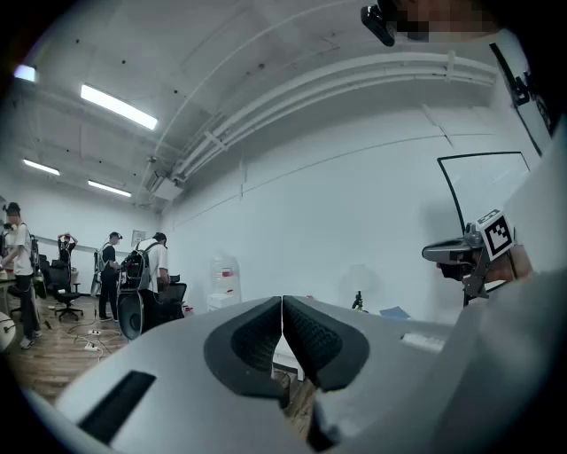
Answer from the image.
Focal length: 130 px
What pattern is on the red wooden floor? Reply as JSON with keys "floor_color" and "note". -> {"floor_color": "brown", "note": "The floor isn't red; it is brown with a wood-plank look."}
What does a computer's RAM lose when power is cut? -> Its stored data
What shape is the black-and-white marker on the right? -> Square
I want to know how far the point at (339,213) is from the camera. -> 1.11m.
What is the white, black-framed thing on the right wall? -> A whiteboard
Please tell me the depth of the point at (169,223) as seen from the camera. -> 3.34m.
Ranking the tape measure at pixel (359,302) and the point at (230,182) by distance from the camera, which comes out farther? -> The point at (230,182).
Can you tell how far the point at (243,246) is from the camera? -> 1.61m.
